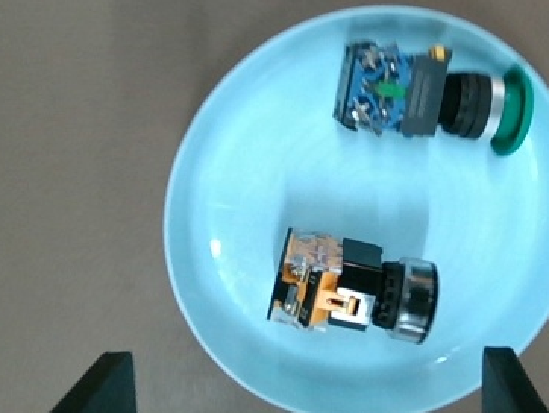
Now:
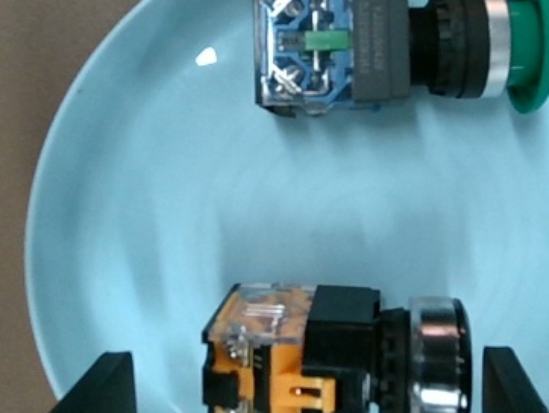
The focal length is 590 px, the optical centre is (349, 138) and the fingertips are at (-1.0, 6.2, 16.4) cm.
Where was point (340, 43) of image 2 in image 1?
[399, 93]
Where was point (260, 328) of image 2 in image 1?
[313, 259]
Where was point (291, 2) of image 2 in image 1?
[374, 61]
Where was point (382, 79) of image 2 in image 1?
[421, 122]
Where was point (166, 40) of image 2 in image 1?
[277, 59]
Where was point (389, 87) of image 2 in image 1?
[424, 127]
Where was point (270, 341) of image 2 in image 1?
[322, 268]
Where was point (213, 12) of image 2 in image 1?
[311, 45]
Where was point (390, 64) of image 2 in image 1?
[427, 114]
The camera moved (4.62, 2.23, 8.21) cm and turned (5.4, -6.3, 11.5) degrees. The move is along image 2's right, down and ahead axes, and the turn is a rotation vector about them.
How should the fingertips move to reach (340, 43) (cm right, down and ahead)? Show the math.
In image 1: (399, 93)
Lens distortion: small
Corrected for the turn = (399, 93) rotated by (-5.4, 6.3, -11.5) degrees = (460, 132)
Disparity in x = 460 - 340 = 120 px
Pixels from centre = 460 - 349 = 111 px
Depth = (focal length × move right - pixels from centre × move ahead) / disparity = (590 × 4.62 - 111 × 8.21) / 120 = (2725.8 - 911.31) / 120 = 1814.49 / 120 = 15.1 cm
Right of the camera = (x - centre x) × depth / focal length = (340 - 349) × 15.1 / 590 = -0.2 cm
Down from the camera = (y - centre y) × depth / focal length = (43 - 138) × 15.1 / 590 = -2.4 cm
From the fingertips = (right, down, depth) - fingertips = (-0.2, -2.4, 15.1) - (-1.0, 6.2, 16.4) = (0.8, -8.6, -1.3) cm
Between the fingers? no
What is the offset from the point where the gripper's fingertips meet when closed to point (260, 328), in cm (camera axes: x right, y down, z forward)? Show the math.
In image 1: (313, 259)
Lens distortion: small
Corrected for the turn = (313, 259) rotated by (-5.4, 6.3, -11.5) degrees = (409, 317)
Disparity in x = 409 - 260 = 149 px
Pixels from centre = 409 - 349 = 60 px
Depth = (focal length × move right - pixels from centre × move ahead) / disparity = (590 × 4.62 - 60 × 8.21) / 149 = (2725.8 - 492.6) / 149 = 2233.2 / 149 = 15.0 cm
Right of the camera = (x - centre x) × depth / focal length = (260 - 349) × 15.0 / 590 = -2.3 cm
Down from the camera = (y - centre y) × depth / focal length = (328 - 138) × 15.0 / 590 = 4.8 cm
From the fingertips = (right, down, depth) - fingertips = (-2.3, 4.8, 15.0) - (-1.0, 6.2, 16.4) = (-1.3, -1.4, -1.4) cm
Between the fingers? maybe
